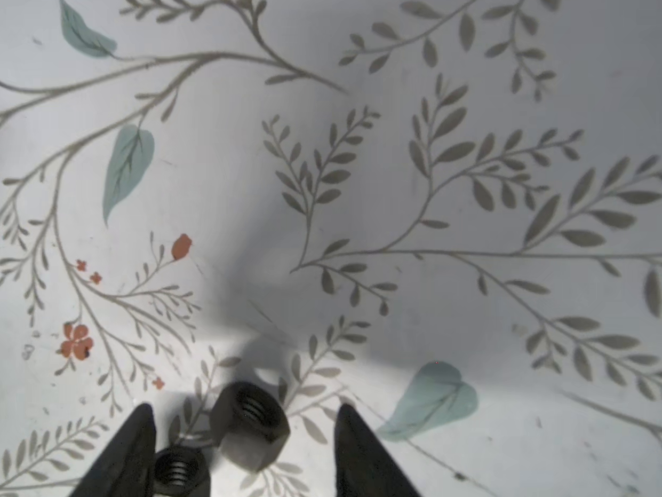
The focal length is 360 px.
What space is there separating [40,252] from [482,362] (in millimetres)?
148

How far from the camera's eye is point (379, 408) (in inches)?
4.81

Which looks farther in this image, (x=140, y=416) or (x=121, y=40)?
(x=121, y=40)

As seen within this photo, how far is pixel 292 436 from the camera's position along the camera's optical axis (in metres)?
0.121

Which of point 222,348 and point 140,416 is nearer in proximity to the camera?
point 140,416

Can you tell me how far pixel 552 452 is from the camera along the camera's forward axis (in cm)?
12.7

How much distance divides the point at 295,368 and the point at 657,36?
5.17 inches

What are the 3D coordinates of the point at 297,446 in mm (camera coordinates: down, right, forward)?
(60, -12, 122)

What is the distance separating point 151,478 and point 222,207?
0.228ft

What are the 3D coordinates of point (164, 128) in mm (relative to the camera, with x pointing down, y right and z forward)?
(-37, -55, 106)

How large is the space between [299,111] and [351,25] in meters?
0.028

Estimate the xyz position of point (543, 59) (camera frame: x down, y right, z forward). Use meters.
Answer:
(-0.050, 0.057, 0.113)

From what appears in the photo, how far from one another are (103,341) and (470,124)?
0.134 m

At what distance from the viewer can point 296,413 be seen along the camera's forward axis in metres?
0.121

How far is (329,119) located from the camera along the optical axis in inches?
4.35

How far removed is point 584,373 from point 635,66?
0.080 m

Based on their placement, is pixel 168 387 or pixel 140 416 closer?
pixel 140 416

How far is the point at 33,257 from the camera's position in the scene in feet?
0.353

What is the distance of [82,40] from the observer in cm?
10.0

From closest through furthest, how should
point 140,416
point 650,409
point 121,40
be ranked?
point 140,416
point 121,40
point 650,409

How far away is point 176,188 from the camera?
10.9 centimetres

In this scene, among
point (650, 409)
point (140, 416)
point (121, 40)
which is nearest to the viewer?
point (140, 416)

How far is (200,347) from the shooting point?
116mm
